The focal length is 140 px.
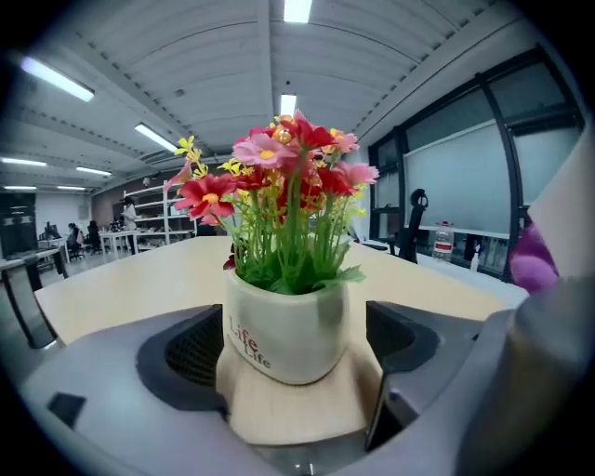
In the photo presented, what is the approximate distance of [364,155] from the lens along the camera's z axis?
9.782ft

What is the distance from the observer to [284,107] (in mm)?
1713

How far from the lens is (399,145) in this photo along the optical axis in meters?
2.009

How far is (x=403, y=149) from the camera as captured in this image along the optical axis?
1997 millimetres

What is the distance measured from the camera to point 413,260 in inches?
46.23

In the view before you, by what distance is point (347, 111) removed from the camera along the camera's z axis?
83.43 inches
